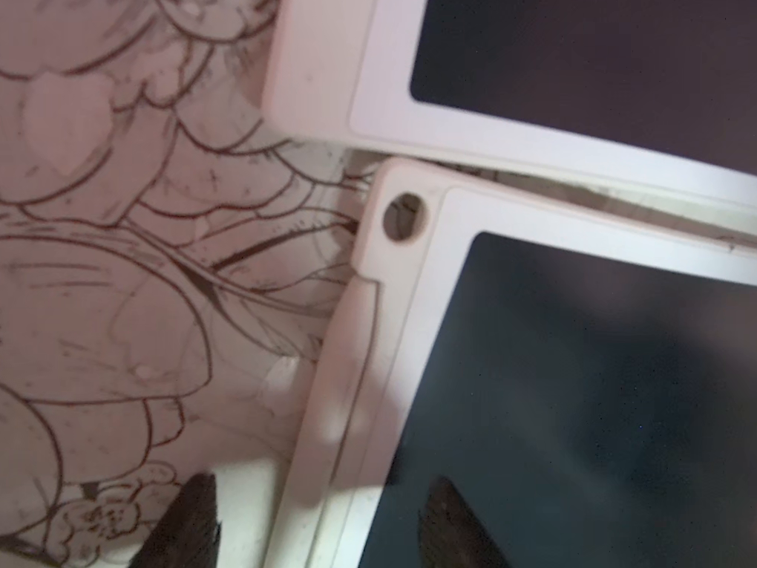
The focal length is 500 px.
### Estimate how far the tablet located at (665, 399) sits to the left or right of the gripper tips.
right 86 mm

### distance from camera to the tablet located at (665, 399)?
125 mm

